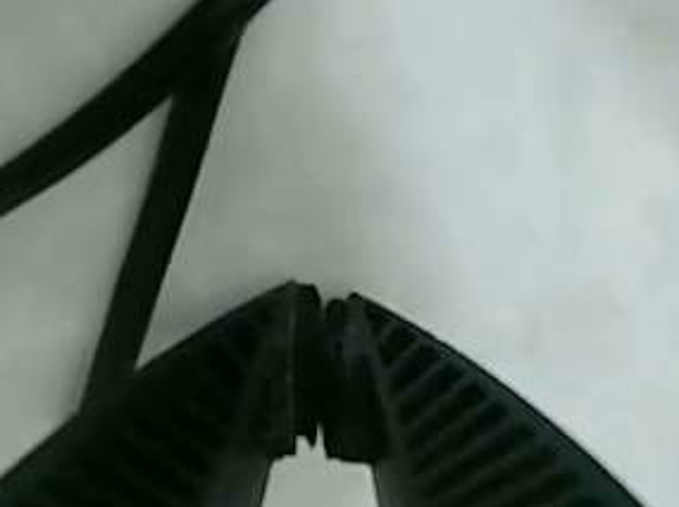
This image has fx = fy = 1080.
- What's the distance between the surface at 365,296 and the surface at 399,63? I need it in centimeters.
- Approx. 2.9 cm
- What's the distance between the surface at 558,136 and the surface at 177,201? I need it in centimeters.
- Approx. 4.4 cm
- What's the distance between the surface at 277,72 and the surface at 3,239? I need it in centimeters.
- Approx. 3.9 cm
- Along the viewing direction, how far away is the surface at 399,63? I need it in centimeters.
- Approx. 12.0 cm
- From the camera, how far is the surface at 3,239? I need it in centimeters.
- Approx. 12.9 cm
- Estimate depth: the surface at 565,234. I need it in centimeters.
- Approx. 12.8 cm
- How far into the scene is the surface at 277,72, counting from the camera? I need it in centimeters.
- Approx. 12.1 cm
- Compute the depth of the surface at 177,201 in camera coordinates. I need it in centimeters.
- Approx. 12.3 cm
